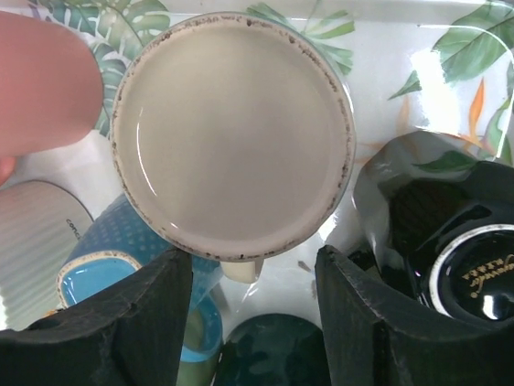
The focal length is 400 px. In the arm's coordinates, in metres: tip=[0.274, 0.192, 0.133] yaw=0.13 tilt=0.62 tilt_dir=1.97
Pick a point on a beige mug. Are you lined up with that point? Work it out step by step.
Beige mug: pixel (233, 137)
Going straight down, the gripper lands at: (253, 254)
Offset right in the image: about -0.002 m
Offset up in the image: about 0.046 m
Image right, in the arm's axes = (cos(yaw), sin(yaw)) = (cos(0.13), sin(0.13)) = (0.992, 0.130)
Image up, in the arm's axes = (-sin(yaw), cos(yaw)) = (-0.130, 0.992)
Move = offset right * image right + offset up * image up = -0.002 * (0.992, 0.130) + 0.046 * (-0.130, 0.992) = (-0.008, 0.045) m
New position = tip + move = (0.274, 0.192) + (-0.008, 0.045) = (0.266, 0.237) m
Length of the move = sqrt((-0.008)^2 + 0.045^2) = 0.046 m
Lined up (within 0.02 m)? 0.046 >= 0.02, so no
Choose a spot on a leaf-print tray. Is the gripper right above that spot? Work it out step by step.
Leaf-print tray: pixel (487, 69)
Going straight down, the gripper lands at: (253, 254)
Offset right in the image: about 0.111 m
Offset up in the image: about 0.073 m
Image right, in the arm's axes = (cos(yaw), sin(yaw)) = (cos(0.13), sin(0.13)) = (0.992, 0.130)
Image up, in the arm's axes = (-sin(yaw), cos(yaw)) = (-0.130, 0.992)
Move = offset right * image right + offset up * image up = 0.111 * (0.992, 0.130) + 0.073 * (-0.130, 0.992) = (0.101, 0.087) m
New position = tip + move = (0.274, 0.192) + (0.101, 0.087) = (0.375, 0.279) m
Length of the move = sqrt(0.101^2 + 0.087^2) = 0.133 m
Lined up (within 0.02 m)? 0.133 >= 0.02, so no
